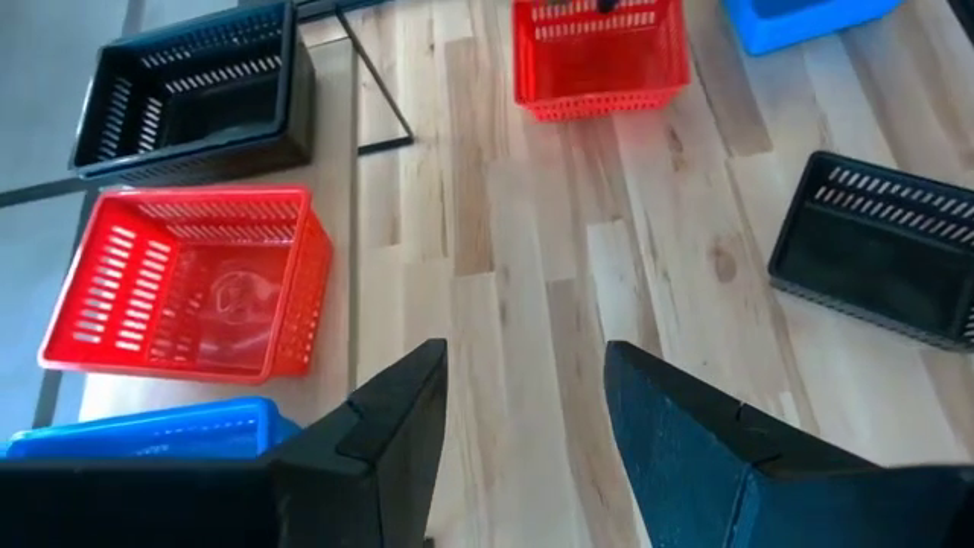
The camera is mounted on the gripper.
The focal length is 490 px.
### Which side of the blue basket @ (232, 428) do I nudge, left or right, so it ends up closer to the middle of the image?
left

### If the blue basket @ (232, 428) were shoved to the left across the picture, would it head toward the edge or the middle?
the edge

### If someone accidentally deleted half the image and the black basket @ (874, 258) survived, which half went, left or right?
left

### Turning the picture 90 degrees clockwise into portrait, which half would hold the black basket @ (874, 258), the top or bottom?
bottom

